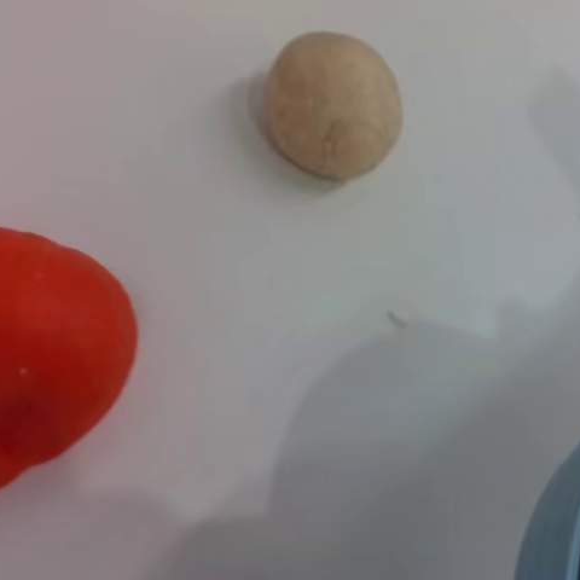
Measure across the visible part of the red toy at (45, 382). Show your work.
Physical size ≈ 6.9 cm
Edges: (45, 239), (45, 460)
Size in the image = 460 − 239 = 221 px
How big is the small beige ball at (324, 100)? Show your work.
Physical size ≈ 5.9 cm
Edges: (269, 73), (397, 137)
Size in the image = √((397 − 269)² + (137 − 73)²) = 143 px
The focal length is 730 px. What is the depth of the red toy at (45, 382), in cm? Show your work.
Distance from the camera = focal length × physical size ÷ size in the image = 730 × 6.9 ÷ 221 = 22.8 cm
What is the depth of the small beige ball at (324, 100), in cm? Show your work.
Distance from the camera = focal length × physical size ÷ size in the image = 730 × 5.9 ÷ 143 = 30.1 cm
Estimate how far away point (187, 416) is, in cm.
27.1
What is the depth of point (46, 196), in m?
0.287
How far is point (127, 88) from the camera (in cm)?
31.6
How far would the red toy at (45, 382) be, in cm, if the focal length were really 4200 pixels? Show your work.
Distance from the camera = focal length × physical size ÷ size in the image = 4200 × 6.9 ÷ 221 = 131.1 cm
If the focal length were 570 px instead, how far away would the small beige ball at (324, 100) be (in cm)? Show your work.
Distance from the camera = focal length × physical size ÷ size in the image = 570 × 5.9 ÷ 143 = 23.5 cm
